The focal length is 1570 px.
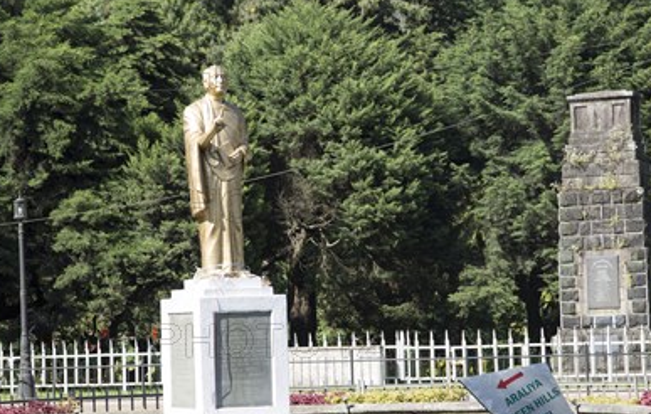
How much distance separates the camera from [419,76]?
5076cm

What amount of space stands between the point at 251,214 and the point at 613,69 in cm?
1253

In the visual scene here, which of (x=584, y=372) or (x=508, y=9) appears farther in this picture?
(x=508, y=9)

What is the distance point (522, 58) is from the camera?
167 feet

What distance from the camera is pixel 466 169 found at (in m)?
50.5

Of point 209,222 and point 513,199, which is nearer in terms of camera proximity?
point 209,222

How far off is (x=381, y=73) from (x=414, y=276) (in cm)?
675

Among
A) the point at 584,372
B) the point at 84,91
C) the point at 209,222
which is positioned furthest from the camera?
the point at 84,91

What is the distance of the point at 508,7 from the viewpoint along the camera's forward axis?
51288 millimetres

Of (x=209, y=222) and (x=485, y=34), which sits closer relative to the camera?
(x=209, y=222)

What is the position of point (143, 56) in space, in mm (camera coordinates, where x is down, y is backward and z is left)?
(-4753, -49792, 5737)

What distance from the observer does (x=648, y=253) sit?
3449cm

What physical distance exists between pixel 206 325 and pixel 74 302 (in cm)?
2611

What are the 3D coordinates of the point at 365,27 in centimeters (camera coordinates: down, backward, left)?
(-580, -5110, -131)

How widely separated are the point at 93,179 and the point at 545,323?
17.6m

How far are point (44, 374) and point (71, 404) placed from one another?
10958mm

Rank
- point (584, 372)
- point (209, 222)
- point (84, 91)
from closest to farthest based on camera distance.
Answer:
point (209, 222) → point (584, 372) → point (84, 91)

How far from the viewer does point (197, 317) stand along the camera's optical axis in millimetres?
19595

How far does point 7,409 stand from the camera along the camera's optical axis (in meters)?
25.7

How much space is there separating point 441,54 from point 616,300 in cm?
2073

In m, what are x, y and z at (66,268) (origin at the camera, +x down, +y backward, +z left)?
(1.73, -44.41, 7.32)

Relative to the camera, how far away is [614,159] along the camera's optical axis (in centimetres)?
3490

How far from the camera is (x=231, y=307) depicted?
1972 cm
